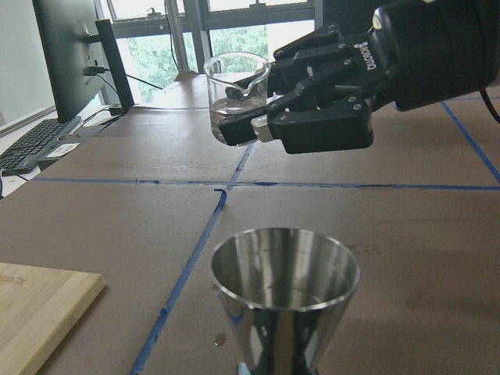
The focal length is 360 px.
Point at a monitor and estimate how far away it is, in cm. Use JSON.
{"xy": [70, 33], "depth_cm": 90.3}
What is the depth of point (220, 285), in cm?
19.0
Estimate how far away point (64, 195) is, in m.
0.62
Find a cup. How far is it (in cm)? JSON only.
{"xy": [242, 97], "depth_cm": 23.7}
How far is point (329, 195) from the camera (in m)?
0.54
